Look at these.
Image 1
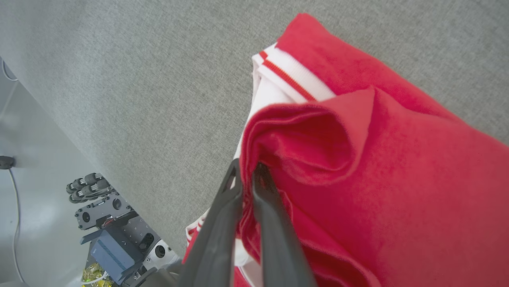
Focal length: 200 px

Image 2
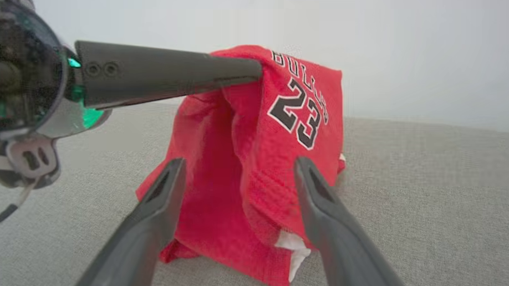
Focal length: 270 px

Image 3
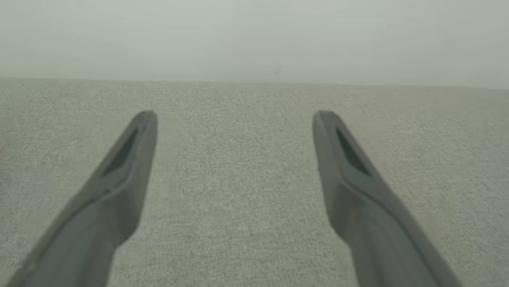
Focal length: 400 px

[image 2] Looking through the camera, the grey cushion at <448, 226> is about 22.7 centimetres away.
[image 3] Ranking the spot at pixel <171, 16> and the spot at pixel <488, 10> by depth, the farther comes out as the spot at pixel <488, 10>.
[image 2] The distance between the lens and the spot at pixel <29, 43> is 9.0 centimetres.
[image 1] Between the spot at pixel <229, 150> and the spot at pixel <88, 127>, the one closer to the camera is the spot at pixel <229, 150>.
